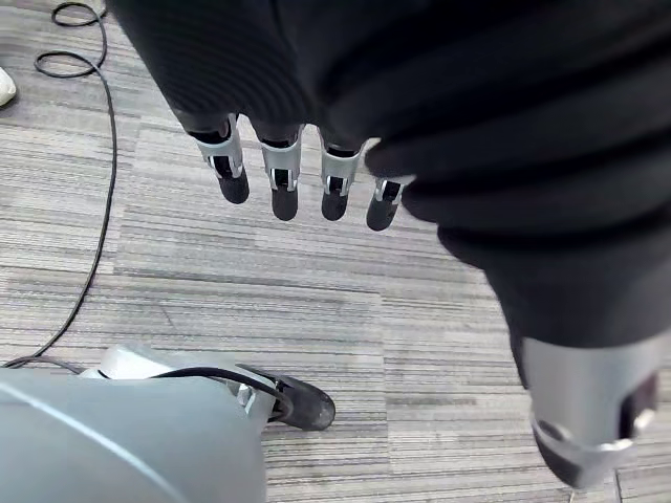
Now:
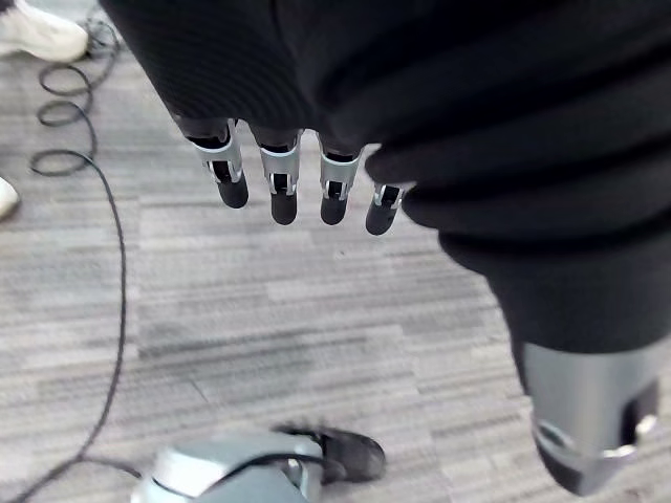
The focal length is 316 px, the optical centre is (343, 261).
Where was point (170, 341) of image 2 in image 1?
[148, 264]
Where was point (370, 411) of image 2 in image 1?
[332, 369]
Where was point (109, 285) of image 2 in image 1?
[95, 198]
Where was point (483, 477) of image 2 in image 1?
[428, 450]
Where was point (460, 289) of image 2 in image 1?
[447, 273]
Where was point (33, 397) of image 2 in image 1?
[1, 291]
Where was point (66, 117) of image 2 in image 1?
[80, 21]
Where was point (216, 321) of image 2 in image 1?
[197, 255]
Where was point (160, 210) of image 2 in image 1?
[160, 133]
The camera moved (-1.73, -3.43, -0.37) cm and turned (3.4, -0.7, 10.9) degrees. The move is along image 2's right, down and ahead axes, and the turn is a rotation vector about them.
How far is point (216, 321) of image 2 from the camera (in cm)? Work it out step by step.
Same point in image 1: (197, 255)
Lens distortion: small
Without the rotation = (197, 255) rotated by (-3.4, 0.7, -10.9) degrees = (204, 301)
Parallax in y = 301 - 321 = -20 px
Pixels from centre = 301 - 261 = 40 px
Depth = (focal length * move down - pixels from centre * move ahead) / parallax = (316 * (-3.43) - 40 * (-0.37)) / (-20) = (-1083.88 - (-14.8)) / (-20) = -1069.08 / (-20) = 53.5 cm
